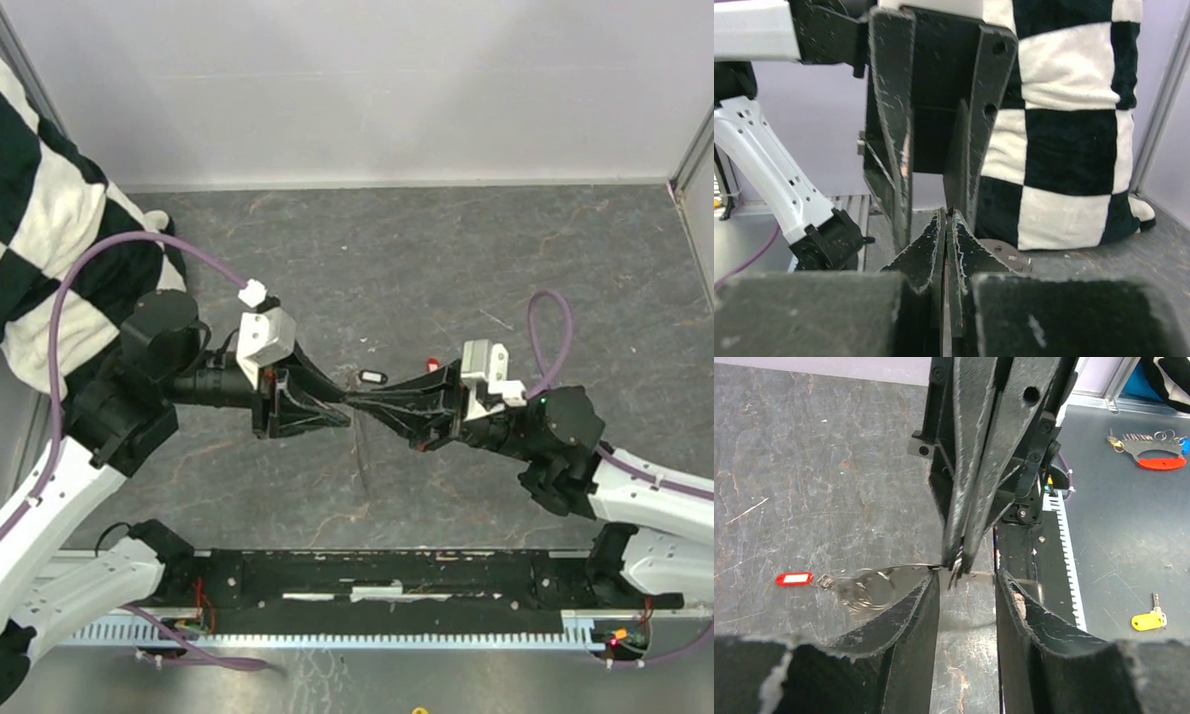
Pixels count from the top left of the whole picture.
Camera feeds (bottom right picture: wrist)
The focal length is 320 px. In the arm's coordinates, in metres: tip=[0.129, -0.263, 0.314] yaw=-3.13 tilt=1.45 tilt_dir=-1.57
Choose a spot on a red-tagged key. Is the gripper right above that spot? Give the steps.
Red-tagged key: at (793, 578)
Where the gripper would land: (966, 576)
Gap right in the picture ≈ -0.220 m
Gap up in the picture ≈ 0.129 m
Picture right, in the arm's axes = (cos(yaw), sin(yaw)) = (cos(-3.13), sin(-3.13)) = (-1.000, -0.012)
Picture up, in the arm's axes = (-sin(yaw), cos(yaw)) = (0.012, -1.000)
Move = gap right · picture right + gap up · picture up = -0.220 · (-1.000, -0.012) + 0.129 · (0.012, -1.000) = (0.222, -0.126) m
Target = tip + move = (0.129, -0.263) + (0.222, -0.126) = (0.351, -0.389) m
Distance to move = √(0.222² + (-0.126)²) = 0.255 m
Lined up (within 0.02 m)? 0.255 ≥ 0.02, so no
